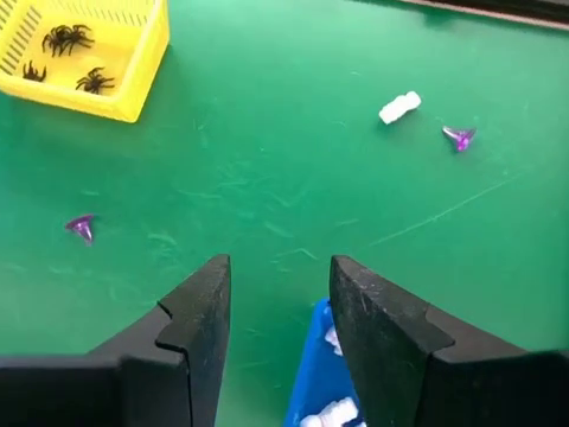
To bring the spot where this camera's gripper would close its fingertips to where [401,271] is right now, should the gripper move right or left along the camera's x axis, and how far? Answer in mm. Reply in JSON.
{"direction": "right", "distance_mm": 80}

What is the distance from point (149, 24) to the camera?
27.3 cm

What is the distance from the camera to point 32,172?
305 millimetres

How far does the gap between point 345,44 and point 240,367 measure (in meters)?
0.271

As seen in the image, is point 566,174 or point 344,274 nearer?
point 344,274

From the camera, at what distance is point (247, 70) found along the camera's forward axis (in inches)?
12.92

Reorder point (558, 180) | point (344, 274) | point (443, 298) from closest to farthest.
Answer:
point (344, 274), point (443, 298), point (558, 180)

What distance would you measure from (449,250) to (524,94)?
14.4 centimetres

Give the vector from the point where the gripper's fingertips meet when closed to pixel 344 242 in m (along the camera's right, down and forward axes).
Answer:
(0.041, 0.003, 0.178)

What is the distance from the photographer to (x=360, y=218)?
29.2 cm

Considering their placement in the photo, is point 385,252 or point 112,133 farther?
point 112,133

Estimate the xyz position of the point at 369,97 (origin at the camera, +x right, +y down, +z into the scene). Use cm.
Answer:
(6.8, -9.4, 31.9)

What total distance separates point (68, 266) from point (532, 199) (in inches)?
13.77

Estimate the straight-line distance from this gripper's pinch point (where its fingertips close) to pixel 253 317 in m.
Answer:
0.174

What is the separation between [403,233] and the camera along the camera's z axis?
28.9 centimetres

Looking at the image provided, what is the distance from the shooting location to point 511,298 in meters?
0.277

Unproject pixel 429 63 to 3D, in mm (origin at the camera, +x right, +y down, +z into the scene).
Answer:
(119, -123, 327)

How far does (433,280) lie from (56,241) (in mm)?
283

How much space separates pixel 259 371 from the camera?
263 mm

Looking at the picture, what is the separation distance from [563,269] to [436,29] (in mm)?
212

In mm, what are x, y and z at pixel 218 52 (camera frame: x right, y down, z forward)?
(-58, -140, 334)

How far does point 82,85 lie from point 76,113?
0.080ft

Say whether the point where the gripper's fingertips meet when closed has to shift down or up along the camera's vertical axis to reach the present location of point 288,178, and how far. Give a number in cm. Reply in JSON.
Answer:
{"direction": "up", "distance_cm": 4.5}

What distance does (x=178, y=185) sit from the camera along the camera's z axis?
30.1 cm

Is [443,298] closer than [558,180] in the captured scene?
Yes

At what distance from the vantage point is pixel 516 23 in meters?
0.335

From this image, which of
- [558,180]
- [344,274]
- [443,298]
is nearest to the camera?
[344,274]
